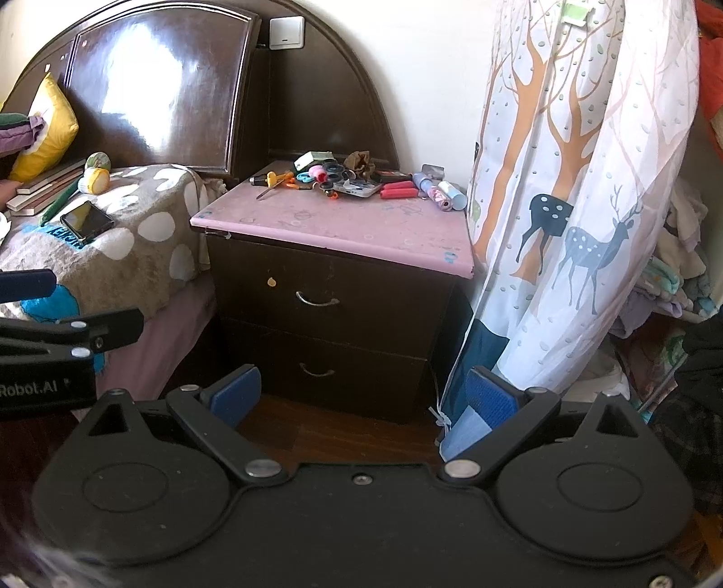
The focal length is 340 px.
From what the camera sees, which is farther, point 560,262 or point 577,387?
point 577,387

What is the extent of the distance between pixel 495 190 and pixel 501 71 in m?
0.19

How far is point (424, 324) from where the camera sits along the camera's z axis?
0.57 m

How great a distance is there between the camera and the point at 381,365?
0.65m

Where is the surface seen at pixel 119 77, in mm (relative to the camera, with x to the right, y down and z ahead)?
(-670, -598, 583)

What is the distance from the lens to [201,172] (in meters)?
0.65

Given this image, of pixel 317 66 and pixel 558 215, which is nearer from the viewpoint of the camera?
pixel 558 215

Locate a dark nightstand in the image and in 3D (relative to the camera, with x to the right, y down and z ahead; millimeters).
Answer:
(335,308), at (-52, 19, 580)

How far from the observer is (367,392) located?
0.71m

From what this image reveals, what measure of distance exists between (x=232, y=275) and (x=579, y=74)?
0.62 m

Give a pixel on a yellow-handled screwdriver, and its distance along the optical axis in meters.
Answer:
(270, 180), 0.627 meters

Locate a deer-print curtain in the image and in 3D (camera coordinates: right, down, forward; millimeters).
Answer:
[574,190], at (261, -132, 347)

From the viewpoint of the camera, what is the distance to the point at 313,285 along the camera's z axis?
0.56 m

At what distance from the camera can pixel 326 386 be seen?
2.372ft

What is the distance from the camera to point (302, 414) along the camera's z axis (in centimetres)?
77.4

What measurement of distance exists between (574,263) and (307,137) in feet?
2.21

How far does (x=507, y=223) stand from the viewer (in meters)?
0.42

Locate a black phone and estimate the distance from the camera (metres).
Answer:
(87, 220), 0.446 metres

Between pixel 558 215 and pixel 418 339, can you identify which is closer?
pixel 558 215

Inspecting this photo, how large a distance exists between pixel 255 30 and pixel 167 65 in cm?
24.2

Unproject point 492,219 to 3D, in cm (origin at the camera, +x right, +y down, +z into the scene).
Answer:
(18.8, -11.4, 46.4)

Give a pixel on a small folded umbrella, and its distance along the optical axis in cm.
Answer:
(441, 193), 63.1 cm
